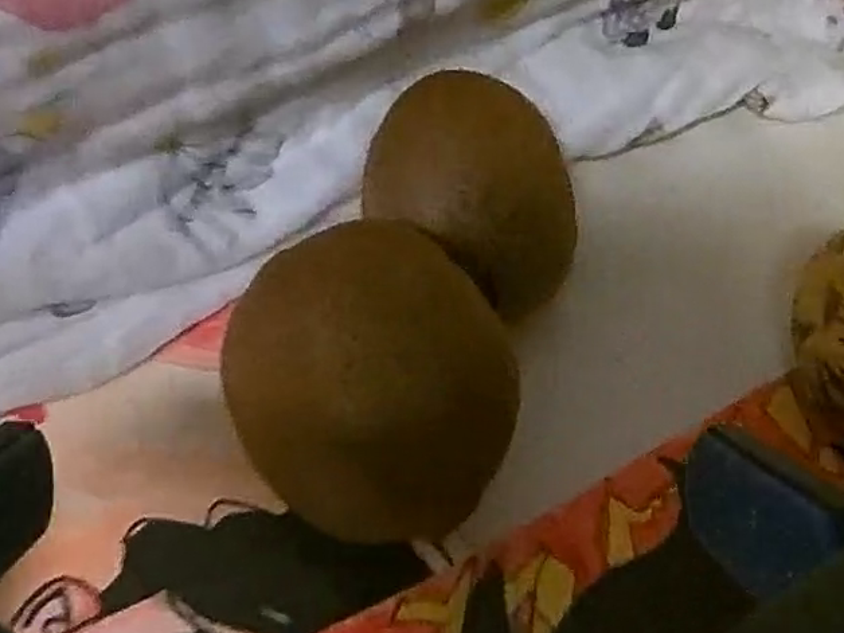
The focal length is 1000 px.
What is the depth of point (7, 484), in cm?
12.3
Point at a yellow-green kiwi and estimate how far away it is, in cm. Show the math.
Position in the image: (371, 364)
Edge pixels: (261, 269), (480, 498)
Span in pixels = sqrt((480 - 261)^2 + (498 - 269)^2) = 317 px
Physical span: about 6.3 cm
Distance from the camera = focal length * physical span / span in pixels = 1000 * 6.3 / 317 = 19.9 cm
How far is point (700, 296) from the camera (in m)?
0.25
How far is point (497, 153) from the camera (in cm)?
23.0
